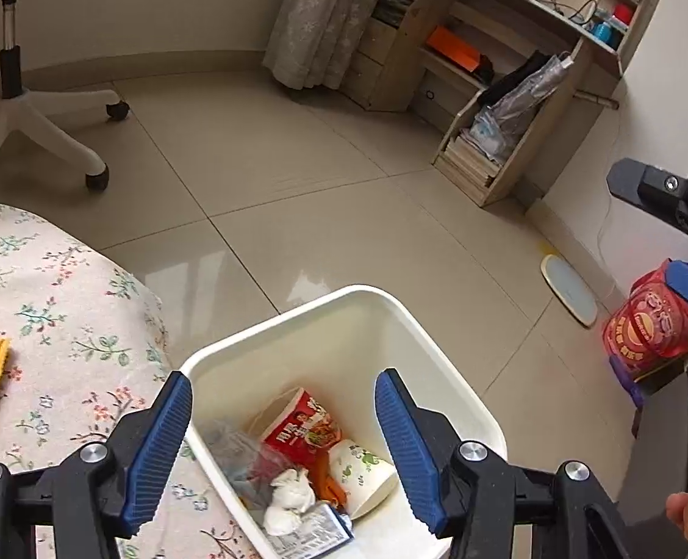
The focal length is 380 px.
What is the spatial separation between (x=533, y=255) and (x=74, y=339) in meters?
1.269

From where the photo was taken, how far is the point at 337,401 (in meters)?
0.435

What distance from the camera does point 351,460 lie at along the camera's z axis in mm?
404

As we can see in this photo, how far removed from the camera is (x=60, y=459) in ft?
0.515

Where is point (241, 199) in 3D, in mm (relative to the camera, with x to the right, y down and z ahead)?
(-217, -174, 778)

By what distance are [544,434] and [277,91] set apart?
132.0cm

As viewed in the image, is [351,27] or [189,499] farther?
[351,27]

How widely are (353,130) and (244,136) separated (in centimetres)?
42.9

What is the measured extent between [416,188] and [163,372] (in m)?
1.000

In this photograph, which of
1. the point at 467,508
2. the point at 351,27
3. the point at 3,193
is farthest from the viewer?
the point at 351,27

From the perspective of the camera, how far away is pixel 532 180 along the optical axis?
132.7 centimetres

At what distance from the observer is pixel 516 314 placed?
2.974 ft

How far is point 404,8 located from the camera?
1.106 meters

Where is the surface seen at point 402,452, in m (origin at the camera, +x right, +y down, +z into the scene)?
(0.016, 0.044, 0.089)

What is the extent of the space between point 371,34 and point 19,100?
120.5cm

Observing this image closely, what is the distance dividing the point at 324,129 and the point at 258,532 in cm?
115.8

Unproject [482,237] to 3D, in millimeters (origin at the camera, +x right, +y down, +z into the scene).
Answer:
(426, -128, 1090)

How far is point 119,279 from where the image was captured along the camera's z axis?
0.874 ft

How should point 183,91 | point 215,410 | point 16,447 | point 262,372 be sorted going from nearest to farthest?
point 16,447, point 215,410, point 262,372, point 183,91

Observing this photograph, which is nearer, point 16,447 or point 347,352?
point 16,447

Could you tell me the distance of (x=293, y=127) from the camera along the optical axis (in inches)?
42.58

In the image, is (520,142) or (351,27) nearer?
(520,142)

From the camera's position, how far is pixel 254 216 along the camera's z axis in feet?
2.481
